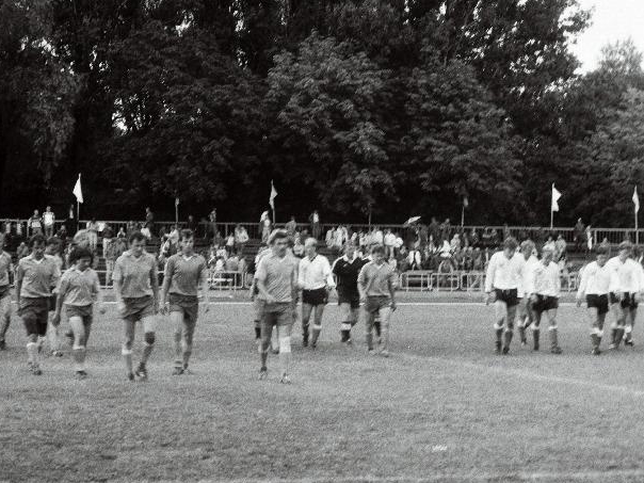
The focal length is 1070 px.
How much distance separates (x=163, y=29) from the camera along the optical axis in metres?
48.6

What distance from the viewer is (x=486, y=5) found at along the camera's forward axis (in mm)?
32303

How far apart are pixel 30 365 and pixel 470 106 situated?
26611 millimetres

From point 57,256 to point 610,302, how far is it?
10708 mm

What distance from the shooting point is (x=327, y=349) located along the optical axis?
64.9 ft

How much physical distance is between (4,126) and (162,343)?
3021 centimetres

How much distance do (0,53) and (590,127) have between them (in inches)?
1235

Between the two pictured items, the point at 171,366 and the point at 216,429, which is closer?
the point at 216,429

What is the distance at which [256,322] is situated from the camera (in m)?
19.4

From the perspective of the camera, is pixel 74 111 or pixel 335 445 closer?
pixel 335 445

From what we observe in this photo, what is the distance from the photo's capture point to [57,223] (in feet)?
142

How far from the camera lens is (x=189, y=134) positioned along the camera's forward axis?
152ft

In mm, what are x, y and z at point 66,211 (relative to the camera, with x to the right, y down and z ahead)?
(-11429, -1336, 48024)

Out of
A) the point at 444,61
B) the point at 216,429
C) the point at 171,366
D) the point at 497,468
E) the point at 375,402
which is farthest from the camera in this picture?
the point at 444,61

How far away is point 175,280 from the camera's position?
14996mm

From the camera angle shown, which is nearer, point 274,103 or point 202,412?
point 202,412

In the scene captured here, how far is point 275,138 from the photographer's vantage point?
46.3 m

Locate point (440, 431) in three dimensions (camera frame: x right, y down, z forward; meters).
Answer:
(1.20, 1.92, 10.85)

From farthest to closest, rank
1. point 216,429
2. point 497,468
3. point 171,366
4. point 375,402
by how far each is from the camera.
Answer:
point 171,366
point 375,402
point 216,429
point 497,468

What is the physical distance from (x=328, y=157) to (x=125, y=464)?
37.0m

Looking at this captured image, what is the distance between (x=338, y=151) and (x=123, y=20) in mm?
12658

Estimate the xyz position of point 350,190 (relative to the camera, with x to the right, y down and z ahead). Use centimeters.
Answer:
(119, -215, 4515)

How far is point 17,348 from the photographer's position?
1893 centimetres
